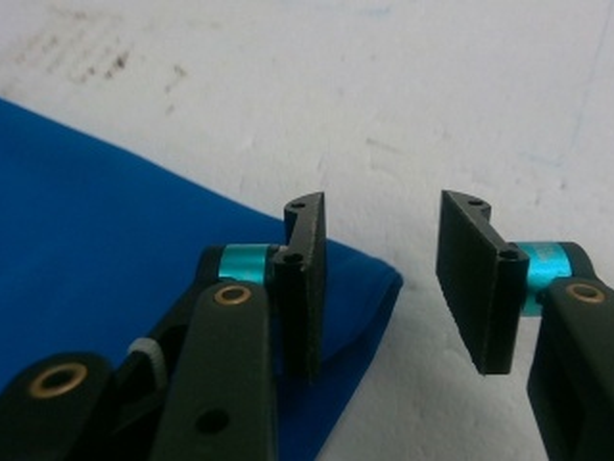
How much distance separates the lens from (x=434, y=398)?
10.6 cm

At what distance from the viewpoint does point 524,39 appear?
15.5cm

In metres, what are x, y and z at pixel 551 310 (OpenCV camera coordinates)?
(0.040, 0.013, 0.066)

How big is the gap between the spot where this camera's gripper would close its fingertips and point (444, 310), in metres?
0.027

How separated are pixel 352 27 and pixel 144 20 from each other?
10.3cm

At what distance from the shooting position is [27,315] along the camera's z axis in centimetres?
13.9

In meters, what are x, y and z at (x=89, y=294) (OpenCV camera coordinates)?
(-0.069, 0.021, 0.139)

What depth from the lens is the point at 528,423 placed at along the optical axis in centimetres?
9.9

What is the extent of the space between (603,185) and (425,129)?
0.194 feet

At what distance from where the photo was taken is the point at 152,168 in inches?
6.07

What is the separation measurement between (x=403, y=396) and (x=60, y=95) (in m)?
0.189

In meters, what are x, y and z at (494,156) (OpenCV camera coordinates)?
(0.063, -0.025, 0.134)

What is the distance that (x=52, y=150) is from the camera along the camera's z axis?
16.9 cm

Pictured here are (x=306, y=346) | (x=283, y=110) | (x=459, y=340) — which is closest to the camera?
(x=306, y=346)

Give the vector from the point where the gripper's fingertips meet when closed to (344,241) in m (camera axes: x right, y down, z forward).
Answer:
(-0.006, -0.003, 0.020)

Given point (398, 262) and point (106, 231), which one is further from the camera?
point (106, 231)

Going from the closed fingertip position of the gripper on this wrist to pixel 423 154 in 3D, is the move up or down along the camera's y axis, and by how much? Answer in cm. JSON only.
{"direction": "up", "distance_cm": 3.2}

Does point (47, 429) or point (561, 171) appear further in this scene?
point (561, 171)

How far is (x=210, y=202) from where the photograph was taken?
145mm

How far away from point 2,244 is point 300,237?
4.97 inches

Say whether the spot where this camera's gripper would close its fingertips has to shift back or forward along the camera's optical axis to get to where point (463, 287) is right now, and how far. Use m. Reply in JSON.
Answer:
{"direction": "back", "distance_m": 0.022}

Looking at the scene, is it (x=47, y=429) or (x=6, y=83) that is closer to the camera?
(x=47, y=429)

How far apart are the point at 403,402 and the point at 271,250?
5.6cm

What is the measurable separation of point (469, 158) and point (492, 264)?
0.233 feet

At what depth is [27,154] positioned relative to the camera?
0.562 feet

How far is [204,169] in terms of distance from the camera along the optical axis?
157 mm

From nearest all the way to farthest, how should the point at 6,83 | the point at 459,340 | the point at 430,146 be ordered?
the point at 459,340, the point at 430,146, the point at 6,83
